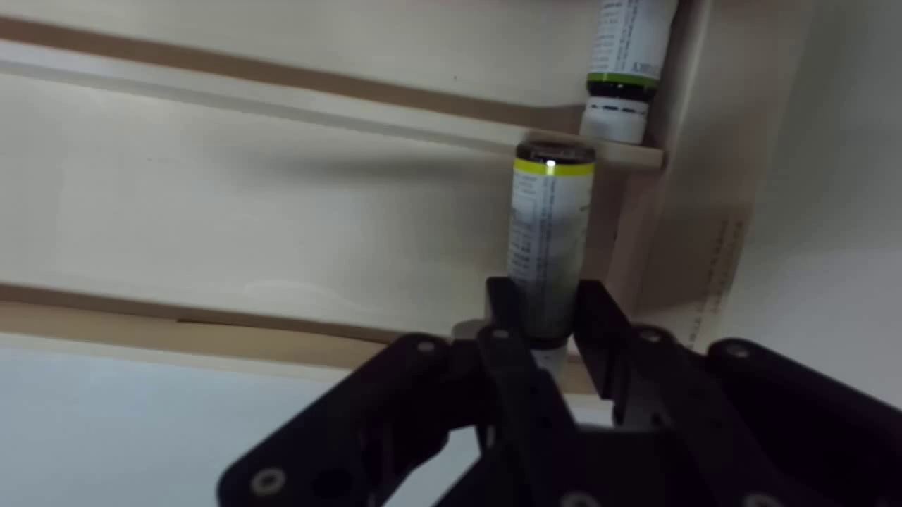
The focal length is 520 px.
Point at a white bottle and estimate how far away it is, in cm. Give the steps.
Position in the image: (548, 239)
Endpoints: (508, 253), (582, 261)
Size in the image = √((582 − 508)² + (261 − 253)²) = 74 px
Actual size ≈ 2.3 cm
Depth = focal length × actual size / size in the image = 520 × 2.3 / 74 = 16.2 cm
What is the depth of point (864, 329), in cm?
22.5
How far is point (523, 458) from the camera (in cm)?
7.8
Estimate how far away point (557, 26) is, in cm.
18.0
